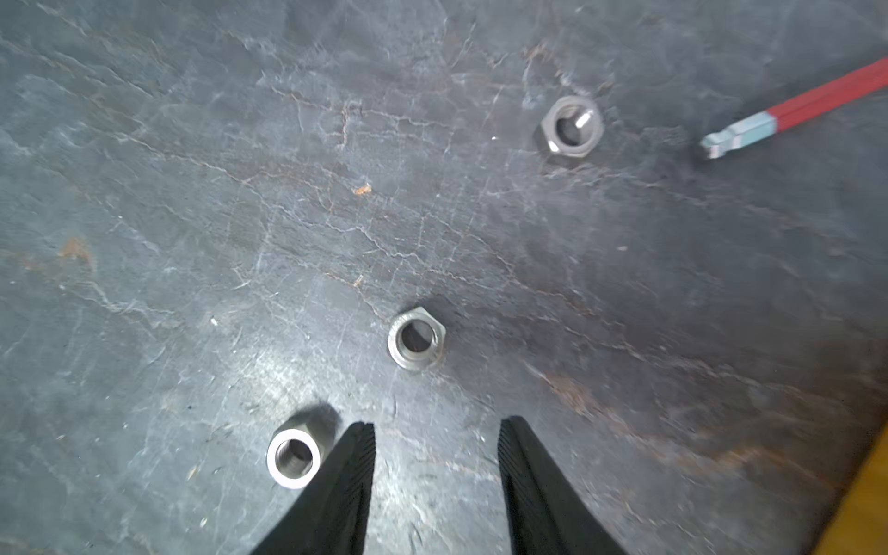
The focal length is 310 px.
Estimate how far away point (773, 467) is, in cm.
13.8
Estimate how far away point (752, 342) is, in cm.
13.9
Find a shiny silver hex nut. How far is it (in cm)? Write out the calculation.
Position in the image: (571, 126)
Endpoints: (540, 126), (603, 126)
Apparent size = 603 - 540 = 63 px
Real size: about 2.6 cm
Depth = focal length * real size / apparent size = 310 * 2.6 / 63 = 12.8 cm
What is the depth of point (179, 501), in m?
0.14
